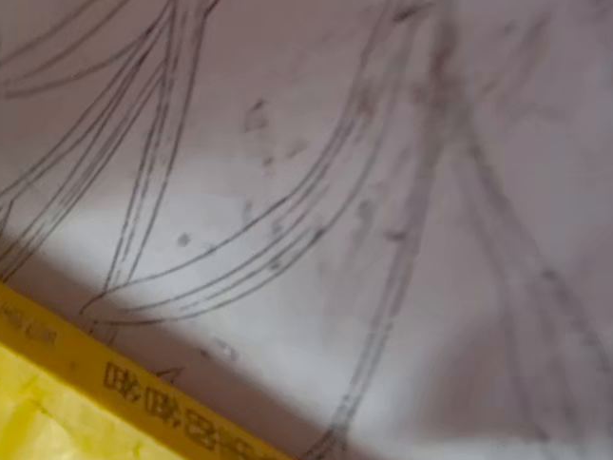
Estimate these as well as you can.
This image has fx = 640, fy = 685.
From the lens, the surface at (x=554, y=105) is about 4.1 in away.
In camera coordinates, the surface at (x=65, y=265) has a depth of 4.4 in.
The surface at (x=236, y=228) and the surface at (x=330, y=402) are 1.3 in apart.
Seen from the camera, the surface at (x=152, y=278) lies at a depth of 4.5 in.
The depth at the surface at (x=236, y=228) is 4.3 in.
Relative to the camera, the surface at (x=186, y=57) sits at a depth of 4.0 in.
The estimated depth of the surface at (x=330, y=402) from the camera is 4.8 in.
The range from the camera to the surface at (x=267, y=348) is 4.6 in.
